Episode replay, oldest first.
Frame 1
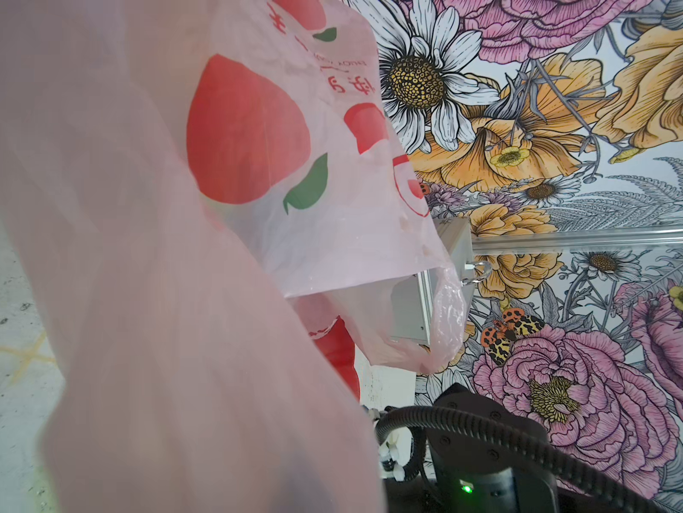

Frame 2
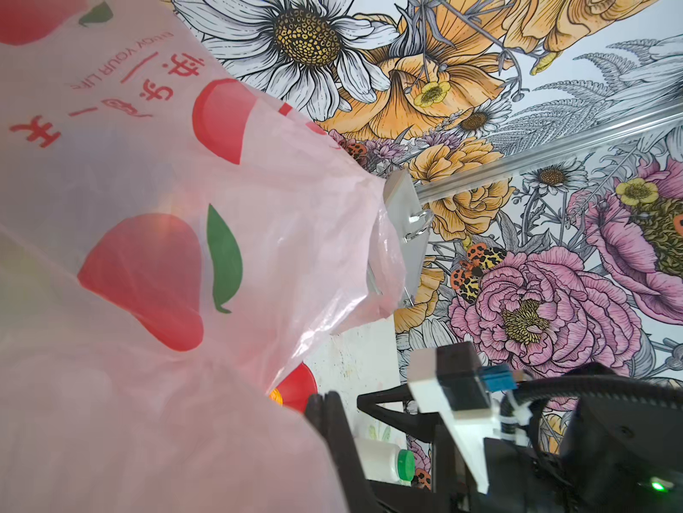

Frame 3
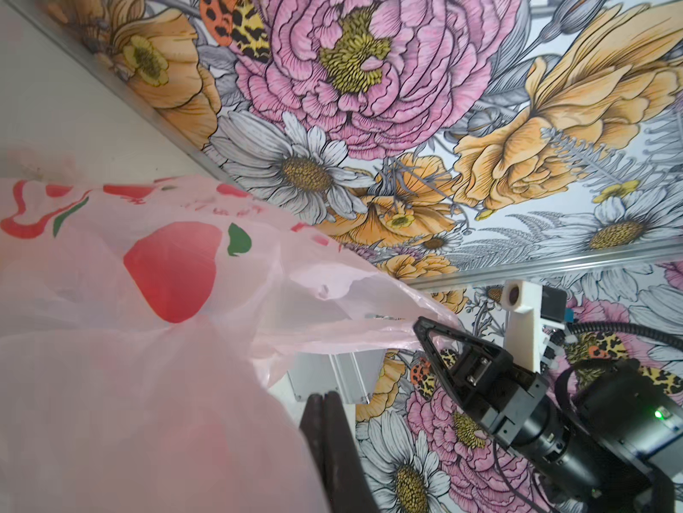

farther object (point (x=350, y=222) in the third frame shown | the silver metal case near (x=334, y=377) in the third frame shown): point (x=350, y=222) in the third frame shown
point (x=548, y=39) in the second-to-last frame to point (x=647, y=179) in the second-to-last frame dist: 15.9 inches
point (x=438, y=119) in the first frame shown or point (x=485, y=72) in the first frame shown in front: point (x=485, y=72) in the first frame shown
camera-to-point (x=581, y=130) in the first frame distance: 20.4 inches
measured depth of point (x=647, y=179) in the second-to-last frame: 25.4 inches
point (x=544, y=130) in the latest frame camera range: 18.7 inches
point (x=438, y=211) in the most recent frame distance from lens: 25.8 inches
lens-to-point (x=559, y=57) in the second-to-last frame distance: 19.8 inches
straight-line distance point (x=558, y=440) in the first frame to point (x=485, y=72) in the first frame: 29.2 inches
